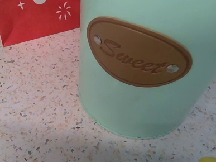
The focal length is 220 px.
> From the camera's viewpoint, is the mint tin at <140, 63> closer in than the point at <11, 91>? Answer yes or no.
Yes
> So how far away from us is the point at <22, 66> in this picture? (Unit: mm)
217
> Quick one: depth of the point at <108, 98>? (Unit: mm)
151
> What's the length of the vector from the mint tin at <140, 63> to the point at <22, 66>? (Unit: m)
0.145
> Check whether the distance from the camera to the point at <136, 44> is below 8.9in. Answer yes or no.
Yes
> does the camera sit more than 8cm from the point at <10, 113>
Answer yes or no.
Yes
